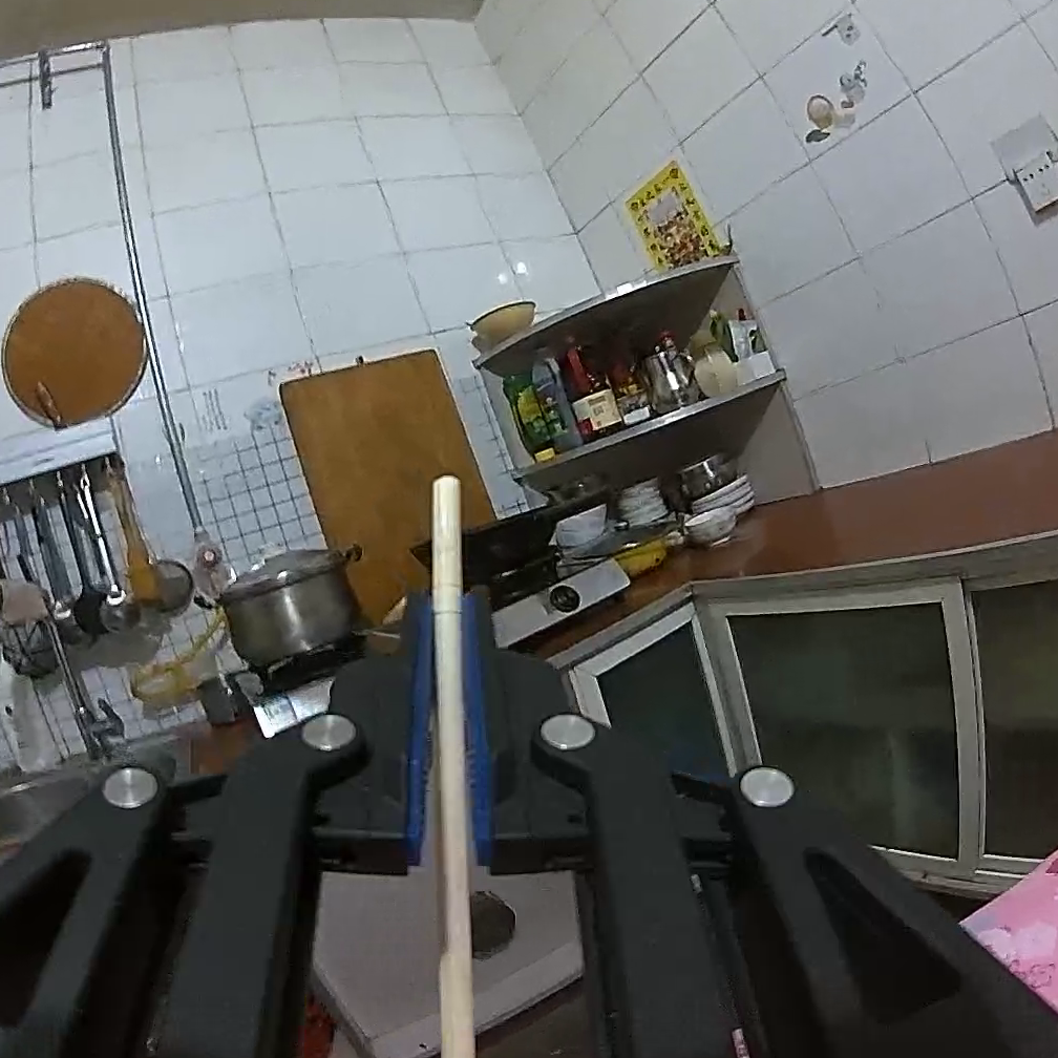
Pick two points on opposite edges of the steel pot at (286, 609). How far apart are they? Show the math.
Actual size ≈ 17.6 cm
Edges: (282, 552), (313, 649)
Apparent size = sqrt((313 - 282)^2 + (649 - 552)^2) = 102 px
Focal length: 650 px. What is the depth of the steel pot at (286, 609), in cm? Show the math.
Depth = focal length * actual size / apparent size = 650 * 17.6 / 102 = 112.2 cm
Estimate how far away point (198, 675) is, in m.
1.277
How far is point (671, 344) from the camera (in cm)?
152.2
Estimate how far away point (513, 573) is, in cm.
123.2
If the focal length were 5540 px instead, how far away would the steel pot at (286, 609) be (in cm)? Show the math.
Depth = focal length * actual size / apparent size = 5540 * 17.6 / 102 = 955.9 cm
